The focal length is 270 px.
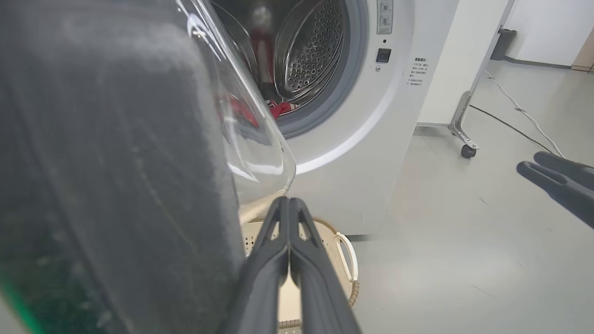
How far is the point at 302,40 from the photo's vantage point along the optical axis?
0.665 metres

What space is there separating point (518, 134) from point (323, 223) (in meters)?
1.327

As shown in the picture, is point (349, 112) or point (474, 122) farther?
point (474, 122)

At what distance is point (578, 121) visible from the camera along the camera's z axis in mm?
1535

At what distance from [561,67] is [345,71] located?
11.549ft

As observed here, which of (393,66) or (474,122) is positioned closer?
(393,66)

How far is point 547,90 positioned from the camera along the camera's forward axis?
1.954 metres

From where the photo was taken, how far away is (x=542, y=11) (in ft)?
7.467

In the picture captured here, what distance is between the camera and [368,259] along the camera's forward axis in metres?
0.636

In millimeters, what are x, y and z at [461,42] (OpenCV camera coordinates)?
(593, -447, 946)

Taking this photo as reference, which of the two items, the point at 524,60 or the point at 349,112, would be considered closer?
the point at 349,112

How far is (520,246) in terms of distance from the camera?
28.12 inches

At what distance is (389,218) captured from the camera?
75.7 centimetres

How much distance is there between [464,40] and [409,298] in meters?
0.899

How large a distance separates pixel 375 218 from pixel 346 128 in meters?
0.251

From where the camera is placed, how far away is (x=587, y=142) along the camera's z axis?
1.326 meters

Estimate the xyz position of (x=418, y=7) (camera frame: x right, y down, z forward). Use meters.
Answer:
(0.171, -0.224, 0.368)
